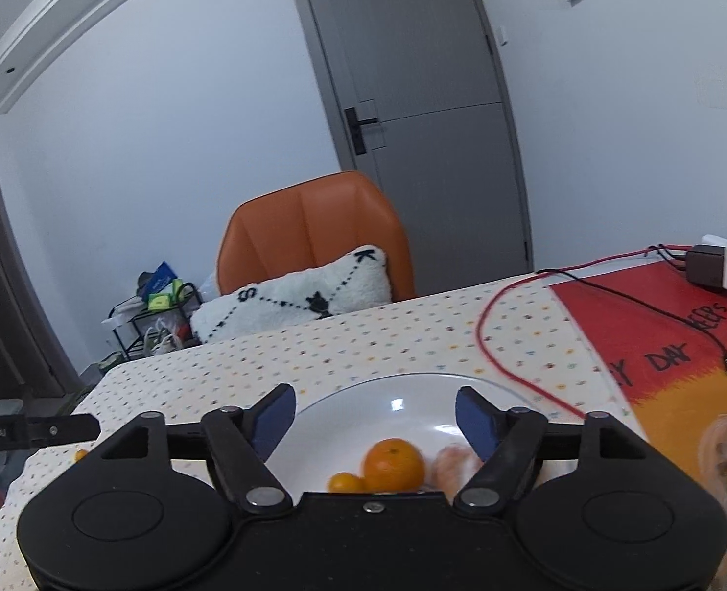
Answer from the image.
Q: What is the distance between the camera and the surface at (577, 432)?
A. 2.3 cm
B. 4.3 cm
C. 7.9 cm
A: C
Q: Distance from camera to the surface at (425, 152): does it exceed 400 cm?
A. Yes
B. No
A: B
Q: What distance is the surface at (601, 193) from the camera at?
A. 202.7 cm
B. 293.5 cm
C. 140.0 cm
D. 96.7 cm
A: D
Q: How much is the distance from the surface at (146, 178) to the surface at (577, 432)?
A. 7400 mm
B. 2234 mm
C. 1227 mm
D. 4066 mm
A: B
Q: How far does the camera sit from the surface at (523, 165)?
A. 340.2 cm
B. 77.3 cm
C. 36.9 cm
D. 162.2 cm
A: D
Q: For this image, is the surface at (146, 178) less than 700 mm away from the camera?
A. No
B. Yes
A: A
